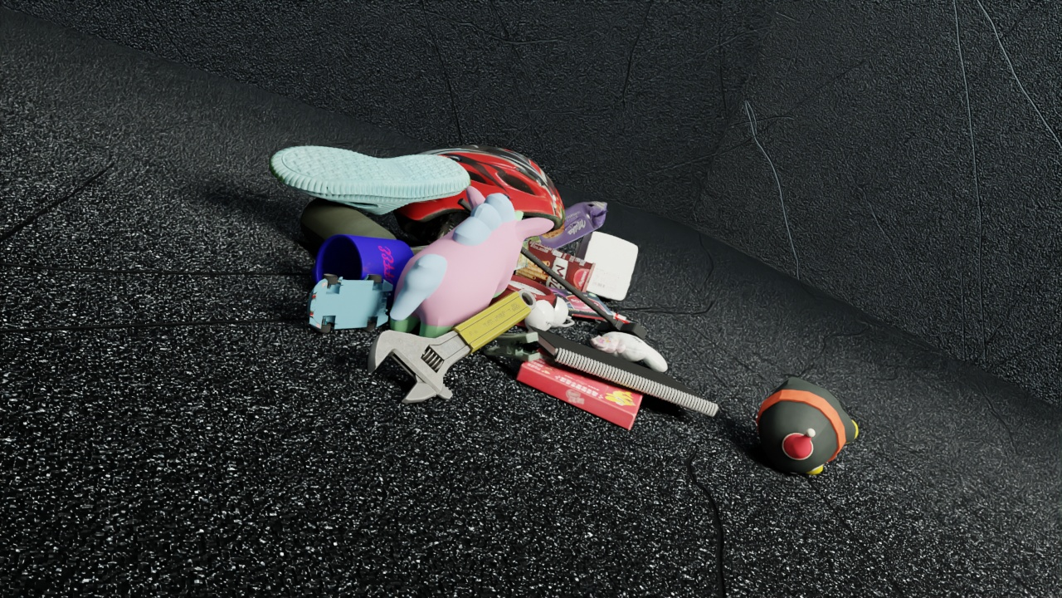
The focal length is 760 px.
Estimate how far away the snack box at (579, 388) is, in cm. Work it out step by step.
Edge pixels: (520, 364), (638, 413)
Real size ≈ 14.1 cm
Size in pixels = √((638 - 520)² + (413 - 364)²) = 128 px
Distance from the camera = focal length × real size / size in pixels = 760 × 14.1 / 128 = 83.7 cm
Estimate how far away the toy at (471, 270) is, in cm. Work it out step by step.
Edge pixels: (505, 195), (396, 330)
Real size ≈ 19.4 cm
Size in pixels = √((505 - 396)² + (330 - 195)²) = 174 px
Distance from the camera = focal length × real size / size in pixels = 760 × 19.4 / 174 = 84.7 cm
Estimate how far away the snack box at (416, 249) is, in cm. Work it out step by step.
Edge pixels: (412, 251), (528, 261)
Real size ≈ 16.3 cm
Size in pixels = √((528 - 412)² + (261 - 251)²) = 116 px
Distance from the camera = focal length × real size / size in pixels = 760 × 16.3 / 116 = 106.8 cm
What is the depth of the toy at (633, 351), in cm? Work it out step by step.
Edge pixels: (590, 339), (667, 367)
Real size ≈ 11.1 cm
Size in pixels = √((667 - 590)² + (367 - 339)²) = 82 px
Distance from the camera = focal length × real size / size in pixels = 760 × 11.1 / 82 = 102.9 cm
